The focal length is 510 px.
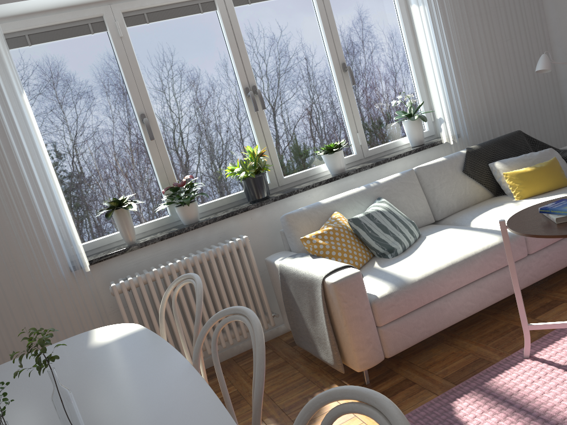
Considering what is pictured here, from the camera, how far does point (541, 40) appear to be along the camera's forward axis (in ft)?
14.0

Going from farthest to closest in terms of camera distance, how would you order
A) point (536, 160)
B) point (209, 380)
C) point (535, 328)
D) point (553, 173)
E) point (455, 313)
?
point (536, 160), point (553, 173), point (209, 380), point (455, 313), point (535, 328)

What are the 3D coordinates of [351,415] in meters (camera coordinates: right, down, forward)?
(0.31, 0.94, 2.33)

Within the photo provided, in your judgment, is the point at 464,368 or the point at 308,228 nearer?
the point at 464,368

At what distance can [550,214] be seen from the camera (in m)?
2.11

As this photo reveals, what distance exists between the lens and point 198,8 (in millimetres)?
3481

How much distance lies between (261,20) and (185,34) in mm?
573

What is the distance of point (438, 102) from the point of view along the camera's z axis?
390cm

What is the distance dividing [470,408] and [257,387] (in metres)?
1.36

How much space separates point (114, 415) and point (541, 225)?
1760 millimetres

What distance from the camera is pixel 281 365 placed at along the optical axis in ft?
10.0

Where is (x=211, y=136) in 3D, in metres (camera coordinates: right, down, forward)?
(-0.50, -0.53, 3.56)

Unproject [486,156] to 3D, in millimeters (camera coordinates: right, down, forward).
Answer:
(1488, -412, 3703)

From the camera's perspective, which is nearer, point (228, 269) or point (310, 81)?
point (228, 269)

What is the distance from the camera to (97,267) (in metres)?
3.06

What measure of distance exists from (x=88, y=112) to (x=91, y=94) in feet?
0.38

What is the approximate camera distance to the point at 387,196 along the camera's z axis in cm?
339

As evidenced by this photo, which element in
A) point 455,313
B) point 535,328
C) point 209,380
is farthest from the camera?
point 209,380

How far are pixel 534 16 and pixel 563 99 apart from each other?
30.9 inches

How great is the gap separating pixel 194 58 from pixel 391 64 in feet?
5.29

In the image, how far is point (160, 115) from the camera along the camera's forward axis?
3421mm

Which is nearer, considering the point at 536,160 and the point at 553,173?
the point at 553,173

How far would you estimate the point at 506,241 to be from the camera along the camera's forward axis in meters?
2.27
